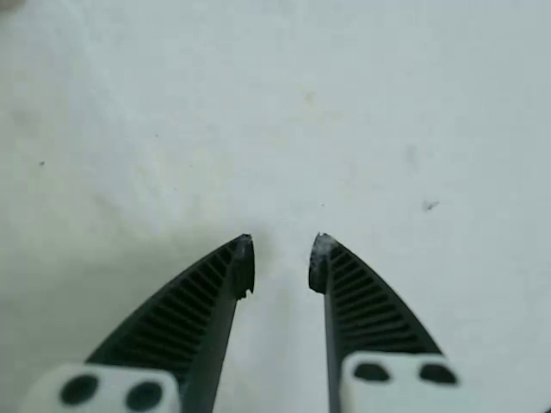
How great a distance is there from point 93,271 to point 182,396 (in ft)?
0.255

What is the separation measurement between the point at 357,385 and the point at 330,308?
0.090 feet

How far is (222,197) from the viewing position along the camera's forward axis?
14.7 cm

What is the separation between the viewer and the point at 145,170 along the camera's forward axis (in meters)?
0.139

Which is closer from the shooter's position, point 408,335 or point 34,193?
point 408,335

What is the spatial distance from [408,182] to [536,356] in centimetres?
11.1

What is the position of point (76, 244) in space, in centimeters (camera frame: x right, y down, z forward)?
(-7.1, 1.3, 13.2)

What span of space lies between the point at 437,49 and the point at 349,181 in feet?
0.250

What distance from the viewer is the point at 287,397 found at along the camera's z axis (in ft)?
0.494

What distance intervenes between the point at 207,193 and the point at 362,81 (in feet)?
0.270

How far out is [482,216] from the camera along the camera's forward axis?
0.597ft

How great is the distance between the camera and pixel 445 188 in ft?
0.579

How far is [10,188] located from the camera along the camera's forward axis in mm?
127

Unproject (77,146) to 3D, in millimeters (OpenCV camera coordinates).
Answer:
(-71, -21, 134)

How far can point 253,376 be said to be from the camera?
147mm

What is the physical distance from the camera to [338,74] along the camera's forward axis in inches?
6.45

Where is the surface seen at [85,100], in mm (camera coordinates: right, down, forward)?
(-69, -37, 135)

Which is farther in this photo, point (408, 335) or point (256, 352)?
point (256, 352)

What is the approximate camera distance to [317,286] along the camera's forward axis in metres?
0.125

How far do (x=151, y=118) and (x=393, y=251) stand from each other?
0.111 m

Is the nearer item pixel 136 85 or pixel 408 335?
pixel 408 335
